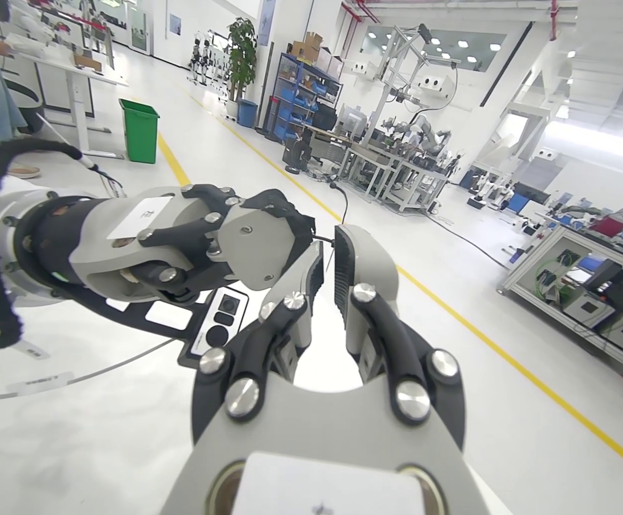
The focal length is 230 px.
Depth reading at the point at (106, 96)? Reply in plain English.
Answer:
That's 3.19 meters.
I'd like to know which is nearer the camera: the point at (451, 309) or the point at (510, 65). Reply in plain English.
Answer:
That's the point at (451, 309).
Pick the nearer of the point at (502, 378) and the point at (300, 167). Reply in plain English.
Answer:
The point at (502, 378), by the look of it.
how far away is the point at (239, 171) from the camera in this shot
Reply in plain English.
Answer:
The camera is 2.84 meters from the point at (239, 171).
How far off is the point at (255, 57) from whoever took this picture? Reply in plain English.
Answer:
The depth is 4.29 meters.
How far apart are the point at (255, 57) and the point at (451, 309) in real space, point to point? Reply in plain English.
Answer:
It's about 5.60 meters.
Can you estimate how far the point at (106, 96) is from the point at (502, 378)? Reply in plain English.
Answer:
Just about 5.41 meters.
